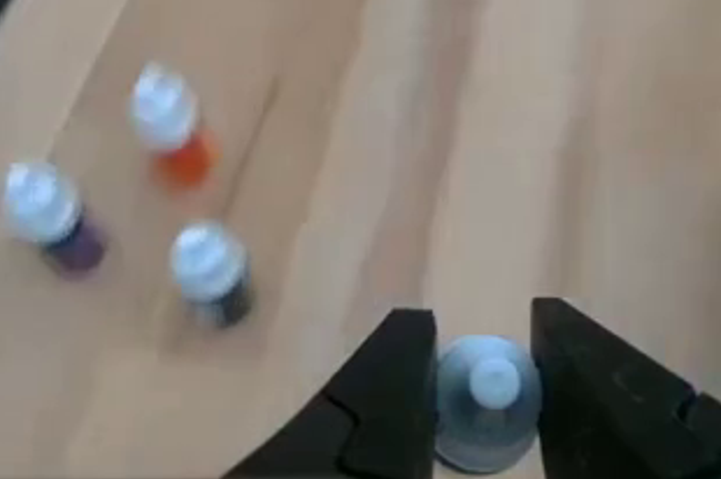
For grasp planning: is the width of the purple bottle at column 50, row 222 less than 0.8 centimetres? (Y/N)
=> N
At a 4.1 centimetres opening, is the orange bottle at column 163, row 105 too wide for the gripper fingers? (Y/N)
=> N
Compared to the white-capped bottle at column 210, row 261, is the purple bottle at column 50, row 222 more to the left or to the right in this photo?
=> left
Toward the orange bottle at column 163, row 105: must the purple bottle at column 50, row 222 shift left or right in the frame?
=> right
